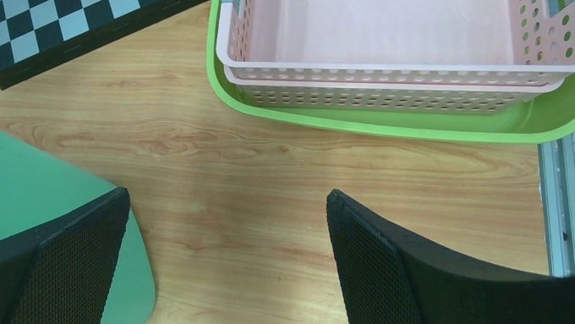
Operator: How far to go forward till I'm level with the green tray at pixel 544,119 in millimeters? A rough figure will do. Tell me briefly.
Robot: Approximately 156mm.
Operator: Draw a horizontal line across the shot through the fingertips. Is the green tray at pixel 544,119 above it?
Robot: Yes.
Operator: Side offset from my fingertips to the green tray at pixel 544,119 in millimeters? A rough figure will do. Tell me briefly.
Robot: Should be 286mm right.
